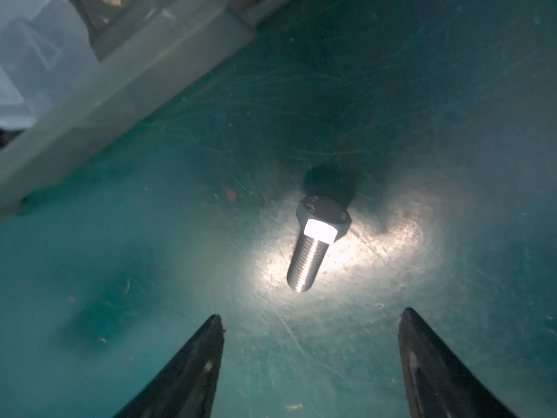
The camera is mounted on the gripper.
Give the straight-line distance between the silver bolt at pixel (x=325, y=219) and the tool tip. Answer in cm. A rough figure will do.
5 centimetres.
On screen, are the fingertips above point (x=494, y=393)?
Yes.
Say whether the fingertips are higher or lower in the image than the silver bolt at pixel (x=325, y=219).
Lower.
